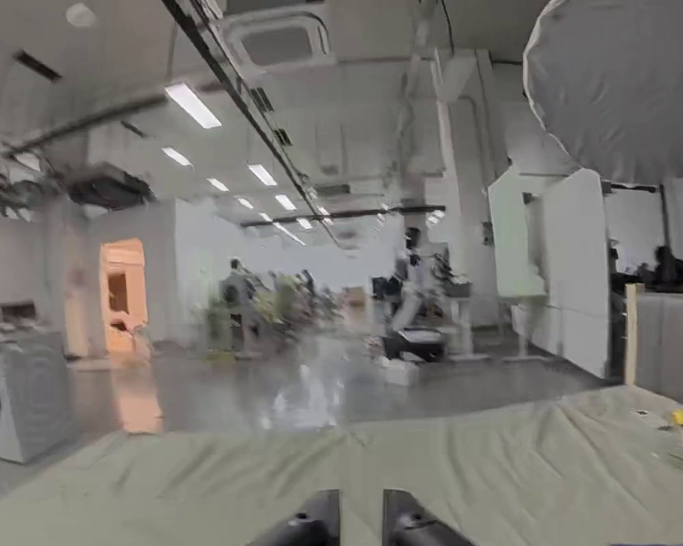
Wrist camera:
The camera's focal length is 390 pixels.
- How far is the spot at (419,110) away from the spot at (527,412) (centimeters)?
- ~739.3 centimeters
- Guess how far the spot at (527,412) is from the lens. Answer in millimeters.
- ~1086 millimeters
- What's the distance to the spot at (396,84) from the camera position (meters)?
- ~7.152 meters
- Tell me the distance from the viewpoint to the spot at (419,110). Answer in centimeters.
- ~738.4 centimeters
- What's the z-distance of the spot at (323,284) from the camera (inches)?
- ~307.8 inches
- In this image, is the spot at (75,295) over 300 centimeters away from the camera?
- yes
